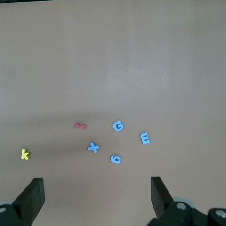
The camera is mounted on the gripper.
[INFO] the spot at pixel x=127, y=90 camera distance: 59 centimeters
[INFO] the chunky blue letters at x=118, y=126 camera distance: 60 centimeters
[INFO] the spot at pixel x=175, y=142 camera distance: 61 centimeters
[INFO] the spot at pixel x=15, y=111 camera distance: 59 centimeters
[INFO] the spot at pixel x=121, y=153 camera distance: 61 centimeters
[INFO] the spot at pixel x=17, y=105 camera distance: 59 centimeters
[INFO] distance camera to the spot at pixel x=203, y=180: 63 centimeters
